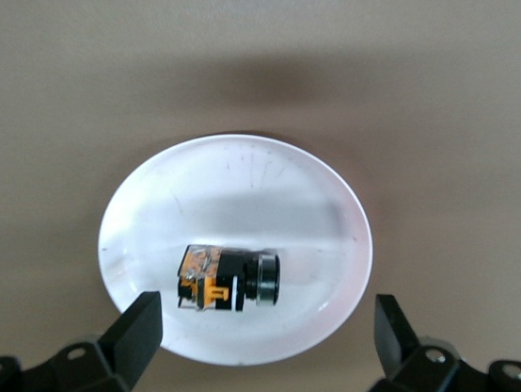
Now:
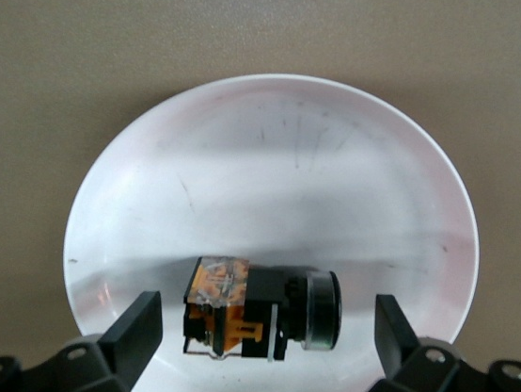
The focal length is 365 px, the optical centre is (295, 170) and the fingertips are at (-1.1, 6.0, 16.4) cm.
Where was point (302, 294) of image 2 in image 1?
[254, 270]
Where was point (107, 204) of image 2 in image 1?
[125, 212]
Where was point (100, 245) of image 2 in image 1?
[121, 238]
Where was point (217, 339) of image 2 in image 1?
[200, 298]
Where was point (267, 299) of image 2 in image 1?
[231, 273]
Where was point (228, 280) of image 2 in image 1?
[206, 261]
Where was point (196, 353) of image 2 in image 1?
[186, 307]
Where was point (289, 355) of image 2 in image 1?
[245, 308]
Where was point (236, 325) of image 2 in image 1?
[211, 290]
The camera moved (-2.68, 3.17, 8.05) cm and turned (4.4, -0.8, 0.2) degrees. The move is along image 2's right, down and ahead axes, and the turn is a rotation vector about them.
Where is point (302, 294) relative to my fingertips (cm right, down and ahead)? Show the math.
Same point in image 1: (254, 270)
Lens distortion: small
With the camera's turn undone = (254, 270) rotated by (-4.4, 0.8, -0.2) degrees = (259, 301)
Disparity in x = 259 - 302 = -43 px
Pixels from centre = 259 - 295 = -36 px
Depth = (focal length * move right - pixels from centre * move ahead) / disparity = (365 * (-2.68) - (-36) * 8.05) / (-43) = (-978.2 - (-289.8)) / (-43) = -688.4 / (-43) = 16.0 cm
Right of the camera = (x - centre x) * depth / focal length = (302 - 295) * 16.0 / 365 = 0.3 cm
Down from the camera = (y - centre y) * depth / focal length = (294 - 170) * 16.0 / 365 = 5.4 cm
From the fingertips = (right, down, depth) - fingertips = (0.3, 5.4, 16.0) - (-1.1, 6.0, 16.4) = (1.4, -0.6, -0.4) cm
Would the fingertips close on that exact spot? yes
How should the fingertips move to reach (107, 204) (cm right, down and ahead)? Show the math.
Same point in image 1: (125, 212)
Lens distortion: small
With the camera's turn undone = (125, 212) rotated by (-4.4, 0.8, -0.2) degrees = (129, 241)
Disparity in y = 241 - 204 = 37 px
Pixels from centre = 241 - 170 = 71 px
Depth = (focal length * move down - pixels from centre * move ahead) / disparity = (365 * 3.17 - 71 * 8.05) / 37 = (1157.05 - 571.55) / 37 = 585.5 / 37 = 15.8 cm
Right of the camera = (x - centre x) * depth / focal length = (107 - 295) * 15.8 / 365 = -8.1 cm
Down from the camera = (y - centre y) * depth / focal length = (204 - 170) * 15.8 / 365 = 1.5 cm
From the fingertips = (right, down, depth) - fingertips = (-8.1, 1.5, 15.8) - (-1.1, 6.0, 16.4) = (-7.0, -4.5, -0.6) cm
Would the fingertips close on that exact spot? no
